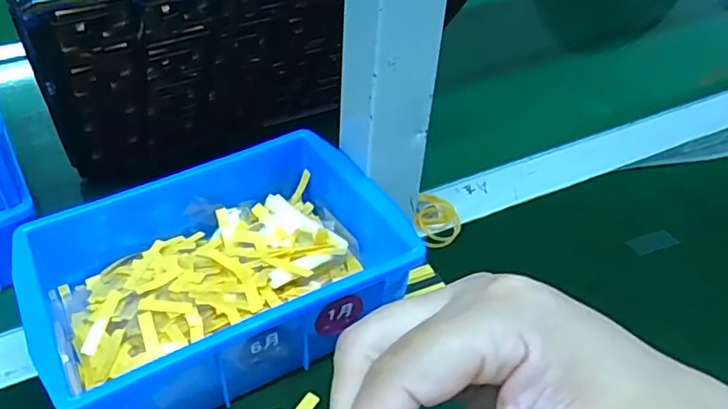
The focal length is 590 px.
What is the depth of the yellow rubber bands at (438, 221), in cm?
41.5
